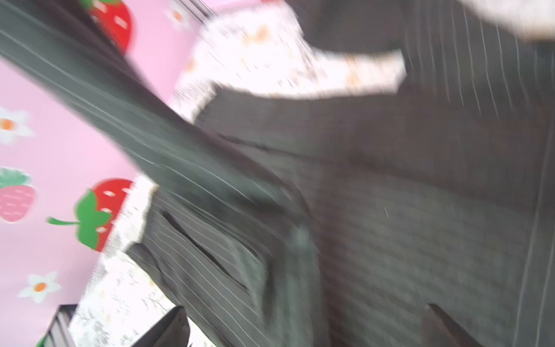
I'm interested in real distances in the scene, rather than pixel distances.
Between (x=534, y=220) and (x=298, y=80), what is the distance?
31.6 centimetres

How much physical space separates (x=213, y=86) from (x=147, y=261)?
32.4 centimetres

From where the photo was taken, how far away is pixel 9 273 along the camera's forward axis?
0.562 m

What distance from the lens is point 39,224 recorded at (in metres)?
0.576

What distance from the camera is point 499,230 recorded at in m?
0.194

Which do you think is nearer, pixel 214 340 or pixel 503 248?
pixel 503 248

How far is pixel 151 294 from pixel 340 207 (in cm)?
35.2

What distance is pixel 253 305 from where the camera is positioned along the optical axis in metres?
0.317

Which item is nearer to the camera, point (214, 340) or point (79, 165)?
point (214, 340)

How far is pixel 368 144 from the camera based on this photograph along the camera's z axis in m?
0.283

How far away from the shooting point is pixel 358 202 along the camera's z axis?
27.7 cm

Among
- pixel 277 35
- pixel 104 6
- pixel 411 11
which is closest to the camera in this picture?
pixel 411 11

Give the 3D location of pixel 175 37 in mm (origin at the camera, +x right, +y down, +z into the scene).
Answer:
(-250, -318, 680)

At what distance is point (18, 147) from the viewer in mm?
532

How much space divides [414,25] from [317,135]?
0.160 meters

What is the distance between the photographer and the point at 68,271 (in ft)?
2.054

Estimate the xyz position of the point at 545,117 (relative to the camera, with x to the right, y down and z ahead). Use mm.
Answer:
(220, -43, 191)

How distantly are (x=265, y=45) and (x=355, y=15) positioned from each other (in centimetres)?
17.3

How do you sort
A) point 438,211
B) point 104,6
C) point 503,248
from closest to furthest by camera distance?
point 503,248, point 438,211, point 104,6

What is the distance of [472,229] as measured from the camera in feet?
0.675

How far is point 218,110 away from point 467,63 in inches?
15.58

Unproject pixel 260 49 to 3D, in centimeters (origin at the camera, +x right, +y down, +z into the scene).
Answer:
(-2.9, -21.1, 48.1)

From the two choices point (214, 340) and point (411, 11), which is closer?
point (411, 11)
